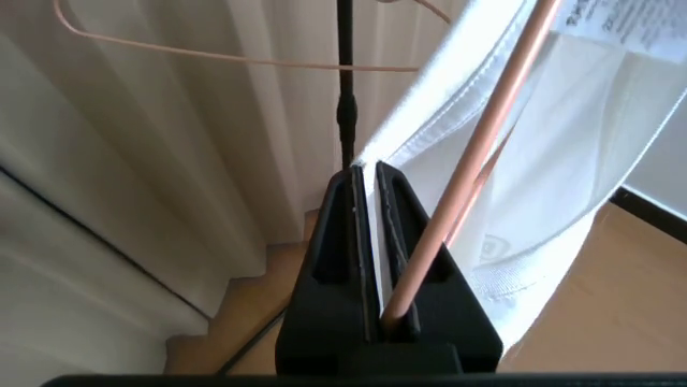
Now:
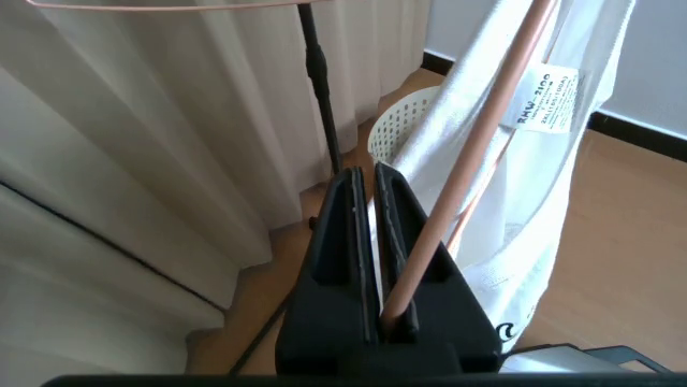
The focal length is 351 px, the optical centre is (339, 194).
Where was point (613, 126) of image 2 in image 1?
[631, 201]
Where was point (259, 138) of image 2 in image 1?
[275, 158]
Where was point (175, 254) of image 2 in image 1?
[170, 259]
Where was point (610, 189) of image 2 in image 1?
[618, 266]
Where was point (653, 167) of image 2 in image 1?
[666, 251]
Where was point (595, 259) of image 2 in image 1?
[591, 337]
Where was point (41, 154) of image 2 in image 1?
[56, 152]
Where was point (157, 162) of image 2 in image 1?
[169, 171]
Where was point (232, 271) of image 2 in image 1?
[224, 280]
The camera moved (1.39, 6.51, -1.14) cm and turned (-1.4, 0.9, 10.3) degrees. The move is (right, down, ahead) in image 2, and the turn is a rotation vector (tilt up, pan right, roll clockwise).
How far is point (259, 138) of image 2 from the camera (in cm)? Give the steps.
Match in image 1: (275, 158)
Lens distortion: small
Corrected for the turn = (275, 158) rotated by (1.4, -0.9, -10.3) degrees = (263, 162)
Disparity in y = 162 - 138 = 24 px
Pixels from centre = 162 - 194 = -32 px
Depth = (focal length · move down - pixels from centre · move ahead) / disparity = (351 · 6.51 - (-32) · (-1.14)) / 24 = (2285.01 - 36.48) / 24 = 2248.53 / 24 = 93.7 cm
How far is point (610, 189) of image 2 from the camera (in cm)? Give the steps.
Match in image 1: (618, 266)
Lens distortion: small
Corrected for the turn = (618, 266) rotated by (1.4, -0.9, -10.3) degrees = (616, 207)
Disparity in y = 207 - 189 = 18 px
Pixels from centre = 207 - 194 = 13 px
Depth = (focal length · move down - pixels from centre · move ahead) / disparity = (351 · 6.51 - 13 · (-1.14)) / 18 = (2285.01 - (-14.82)) / 18 = 2299.83 / 18 = 127.8 cm
